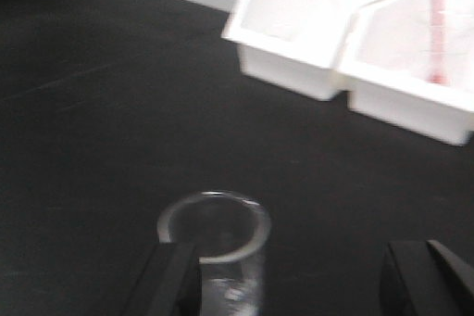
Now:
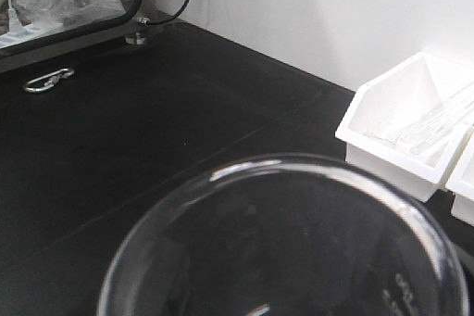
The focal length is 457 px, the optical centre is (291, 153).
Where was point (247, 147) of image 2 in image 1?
[134, 65]
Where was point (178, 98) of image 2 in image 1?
[64, 28]
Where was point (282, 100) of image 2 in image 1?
[185, 29]
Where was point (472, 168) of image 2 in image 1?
[368, 52]
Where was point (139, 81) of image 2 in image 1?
[23, 16]
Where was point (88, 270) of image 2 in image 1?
out of view
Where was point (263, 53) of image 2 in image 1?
out of view
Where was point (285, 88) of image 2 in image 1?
[190, 20]
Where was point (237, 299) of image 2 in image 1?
out of view
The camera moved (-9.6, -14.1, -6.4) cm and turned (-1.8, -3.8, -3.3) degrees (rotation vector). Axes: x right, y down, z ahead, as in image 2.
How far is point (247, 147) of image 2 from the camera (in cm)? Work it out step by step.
Match in image 1: (134, 65)
Lens distortion: small
Without the rotation = (134, 65) rotated by (1.8, 3.8, 3.3) degrees = (172, 44)
Disparity in y = 44 − 147 = -103 px
Pixels from centre = 44 − 153 = -109 px
Depth = (focal length × move down − pixels from centre × move ahead) ÷ disparity = (457 × (-14.1) − (-109) × (-6.4)) ÷ (-103) = (-6443.7 − 697.6) ÷ (-103) = -7141.3 ÷ (-103) = 69.3 cm
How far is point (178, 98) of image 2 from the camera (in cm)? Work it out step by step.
Match in image 1: (64, 28)
Lens distortion: small
Without the rotation = (64, 28) rotated by (1.8, 3.8, 3.3) degrees = (106, 5)
Disparity in y = 5 − 98 = -93 px
Pixels from centre = 5 − 153 = -148 px
Depth = (focal length × move down − pixels from centre × move ahead) ÷ disparity = (457 × (-14.1) − (-148) × (-6.4)) ÷ (-93) = (-6443.7 − 947.2) ÷ (-93) = -7390.9 ÷ (-93) = 79.5 cm
